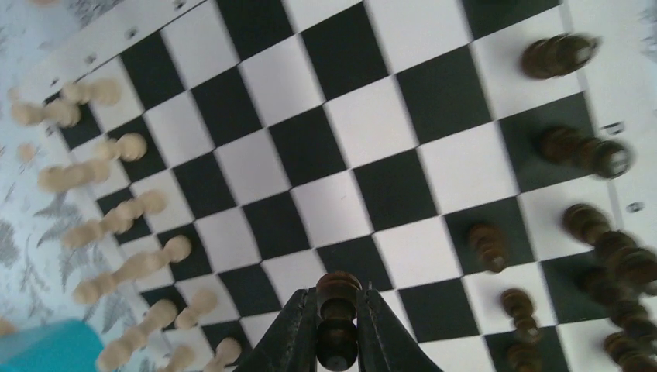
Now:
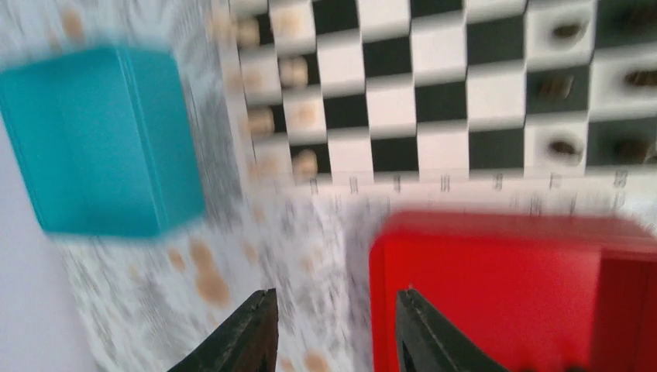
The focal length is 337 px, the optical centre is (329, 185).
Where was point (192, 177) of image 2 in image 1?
out of view
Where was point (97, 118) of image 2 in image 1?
out of view
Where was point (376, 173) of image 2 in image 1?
out of view
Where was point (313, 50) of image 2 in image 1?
[238, 323]
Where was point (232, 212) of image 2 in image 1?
out of view
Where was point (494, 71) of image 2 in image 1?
[448, 339]
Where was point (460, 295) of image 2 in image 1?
out of view
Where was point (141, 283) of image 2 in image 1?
out of view
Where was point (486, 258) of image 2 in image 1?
out of view
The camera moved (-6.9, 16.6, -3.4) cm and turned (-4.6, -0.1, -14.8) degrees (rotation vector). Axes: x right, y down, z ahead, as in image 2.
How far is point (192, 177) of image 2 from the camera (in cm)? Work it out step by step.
Match in image 1: out of view, so can't triangulate
Depth ≈ 33.7 cm
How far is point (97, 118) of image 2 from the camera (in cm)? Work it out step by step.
Match in image 1: out of view, so can't triangulate
Depth ≈ 36.5 cm
